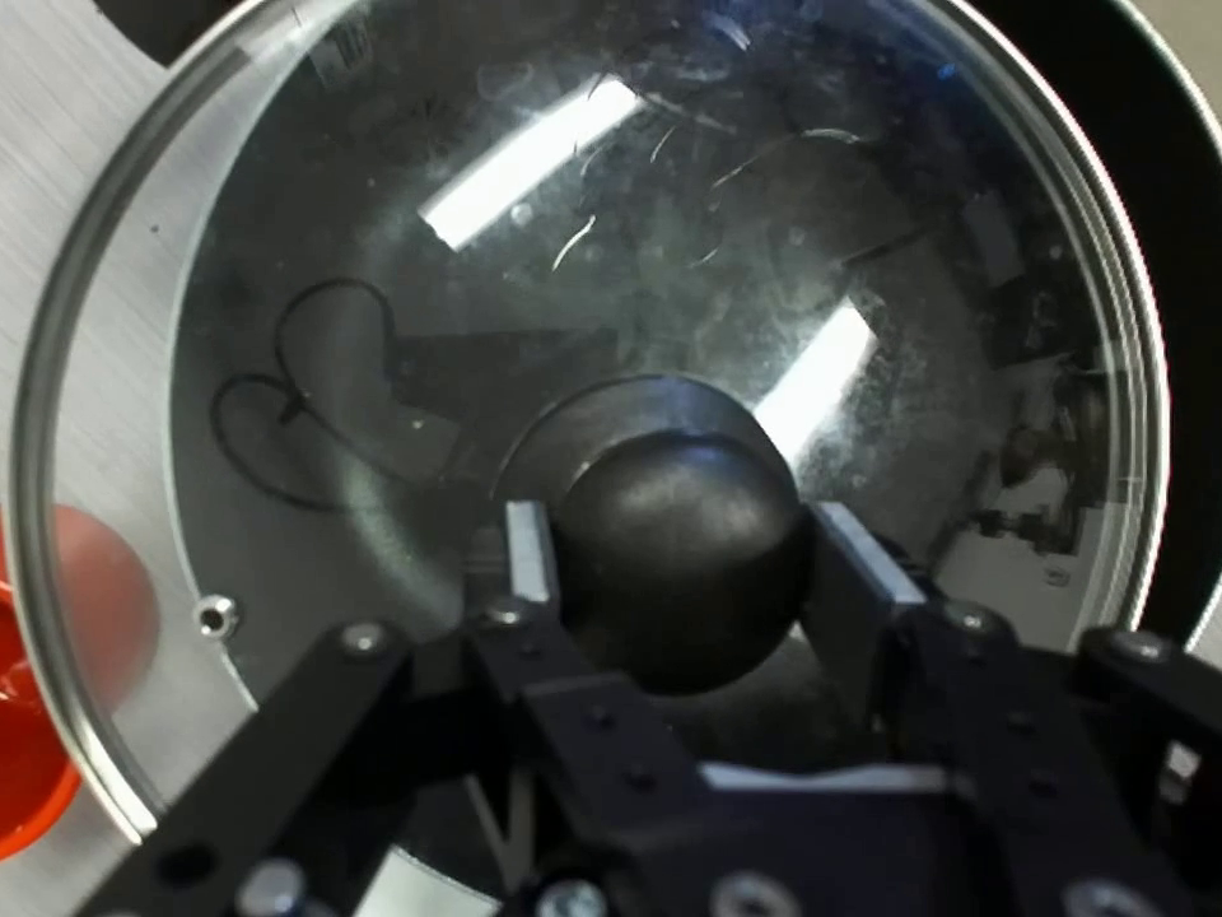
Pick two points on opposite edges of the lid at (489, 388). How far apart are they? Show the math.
True size: about 24.5 cm
Edge pixels: (16, 434), (1154, 324)
Size in pixels = sqrt((1154 - 16)^2 + (434 - 324)^2) = 1143 px
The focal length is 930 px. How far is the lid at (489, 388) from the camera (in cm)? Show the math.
Depth = focal length * true size / size in pixels = 930 * 24.5 / 1143 = 19.9 cm
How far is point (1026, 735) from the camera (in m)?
0.095
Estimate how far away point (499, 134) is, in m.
0.193
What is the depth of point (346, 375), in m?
0.202
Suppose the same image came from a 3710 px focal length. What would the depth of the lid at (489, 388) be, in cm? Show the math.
Depth = focal length * true size / size in pixels = 3710 * 24.5 / 1143 = 79.5 cm
